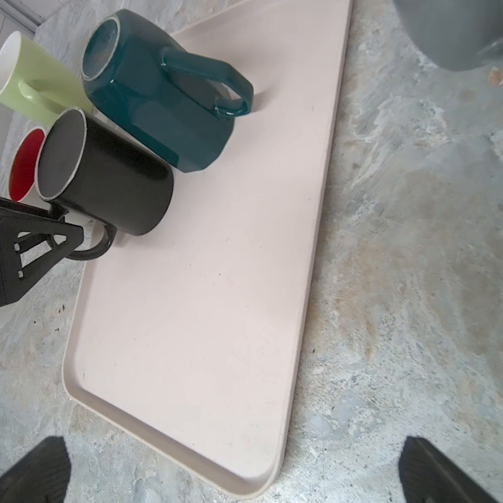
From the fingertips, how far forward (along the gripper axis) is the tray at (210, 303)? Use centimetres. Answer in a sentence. For the fingertips to be even with the tray at (210, 303), the arm must advance 18.0 cm.
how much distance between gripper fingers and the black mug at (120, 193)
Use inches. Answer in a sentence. Right now, the black mug at (120, 193) is 10.3 in from the gripper tips.
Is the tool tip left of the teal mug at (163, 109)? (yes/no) No.
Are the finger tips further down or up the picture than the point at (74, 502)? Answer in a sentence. The finger tips are further up in the picture.
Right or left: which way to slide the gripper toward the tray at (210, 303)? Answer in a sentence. The tray at (210, 303) is positioned to the gripper's left.
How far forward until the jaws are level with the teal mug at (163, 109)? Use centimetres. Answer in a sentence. The remaining forward travel before the fingers are even with the teal mug at (163, 109) is 22.5 cm.
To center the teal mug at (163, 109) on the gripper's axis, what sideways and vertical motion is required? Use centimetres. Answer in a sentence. To line the gripper up with the teal mug at (163, 109) in its own frame, it should move 5.8 cm to the left and 6.6 cm up.
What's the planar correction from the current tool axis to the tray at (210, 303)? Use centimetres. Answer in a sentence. Aligning the claw with the tray at (210, 303) in the gripper's own frame takes 2.2 cm to the left and 7.5 cm down.
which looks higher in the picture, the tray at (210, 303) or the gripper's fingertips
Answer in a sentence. The tray at (210, 303) is higher in the picture.
